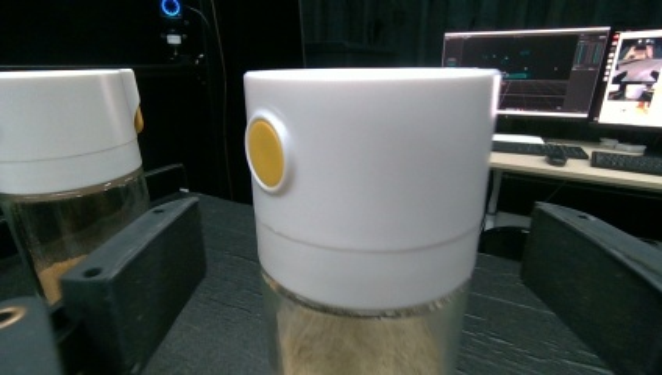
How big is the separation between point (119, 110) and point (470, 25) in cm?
245.9

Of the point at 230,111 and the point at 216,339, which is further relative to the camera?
the point at 230,111

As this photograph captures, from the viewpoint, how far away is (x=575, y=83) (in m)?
1.77

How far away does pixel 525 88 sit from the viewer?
1.89m

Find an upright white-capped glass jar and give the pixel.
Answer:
(367, 211)

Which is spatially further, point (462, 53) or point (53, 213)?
point (462, 53)

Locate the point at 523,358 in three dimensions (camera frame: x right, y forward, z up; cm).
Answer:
(9.1, 15.9, -8.1)

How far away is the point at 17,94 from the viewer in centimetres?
11.8

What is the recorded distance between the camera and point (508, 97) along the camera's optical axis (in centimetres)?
194.1

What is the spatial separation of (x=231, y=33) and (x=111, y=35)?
1.118 ft

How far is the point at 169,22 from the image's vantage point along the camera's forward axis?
1.05 m

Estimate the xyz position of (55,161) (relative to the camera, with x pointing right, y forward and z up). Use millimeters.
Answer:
(-106, 129, 10)

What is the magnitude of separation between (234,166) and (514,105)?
160.3 cm

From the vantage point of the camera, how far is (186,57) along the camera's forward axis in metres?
1.10

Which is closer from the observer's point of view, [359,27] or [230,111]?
[230,111]

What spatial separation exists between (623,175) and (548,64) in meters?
0.85

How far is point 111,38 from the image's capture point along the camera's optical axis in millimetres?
969

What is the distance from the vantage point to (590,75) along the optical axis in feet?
5.67
